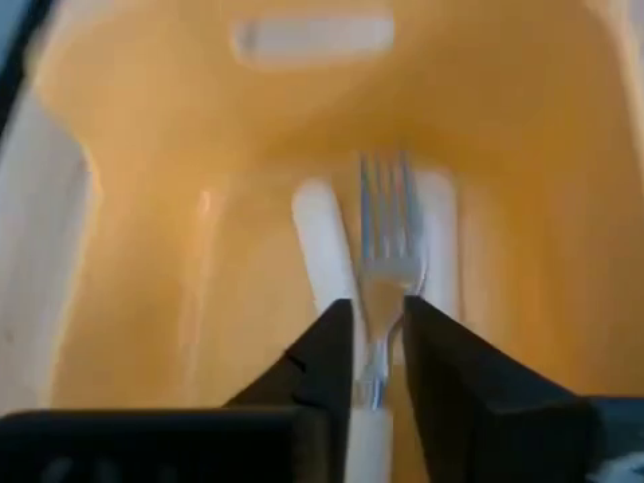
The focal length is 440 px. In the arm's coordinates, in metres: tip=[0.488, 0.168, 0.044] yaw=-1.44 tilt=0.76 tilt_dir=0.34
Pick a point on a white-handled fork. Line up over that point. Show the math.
White-handled fork: at (385, 235)
Spot straight below the gripper: (389, 336)
Gap right in the picture: about 0.000 m
Gap up in the picture: about 0.032 m
Picture right, in the arm's axes = (cos(yaw), sin(yaw)) = (cos(-1.44), sin(-1.44)) = (0.130, -0.991)
Picture up, in the arm's axes = (-sin(yaw), cos(yaw)) = (0.991, 0.130)
Move = gap right * picture right + gap up * picture up = 0.000 * (0.130, -0.991) + 0.032 * (0.991, 0.130) = (0.032, 0.004) m
Goal = tip + move = (0.488, 0.168) + (0.032, 0.004) = (0.520, 0.172) m
Length of the move = sqrt(0.032^2 + 0.004^2) = 0.032 m
Lined up before the move (within 0.02 m)? 0.032 >= 0.02, so no
